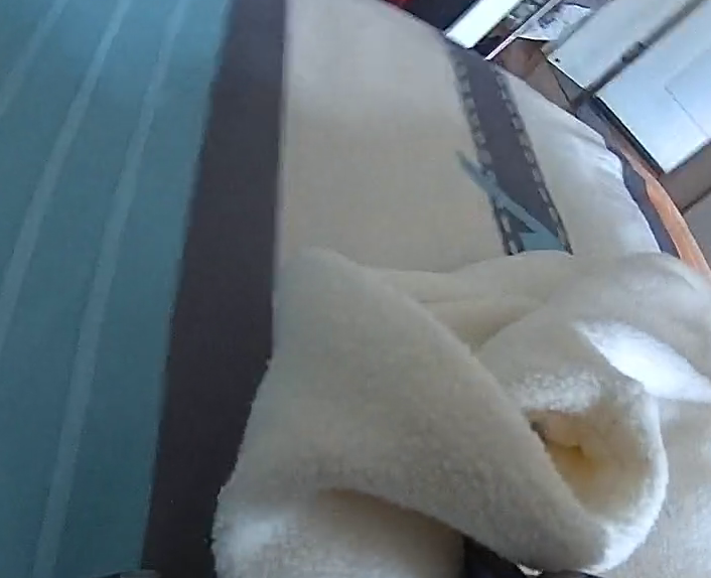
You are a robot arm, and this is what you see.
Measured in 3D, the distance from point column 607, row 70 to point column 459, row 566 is 276.9cm.
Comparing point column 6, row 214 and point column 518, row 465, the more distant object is point column 6, row 214.
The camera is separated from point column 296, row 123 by 33.3cm.
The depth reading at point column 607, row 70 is 259.1cm.
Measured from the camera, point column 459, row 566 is 12.0cm away.
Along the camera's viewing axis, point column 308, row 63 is 37.6cm out.
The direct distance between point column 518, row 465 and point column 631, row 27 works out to 270.0cm.
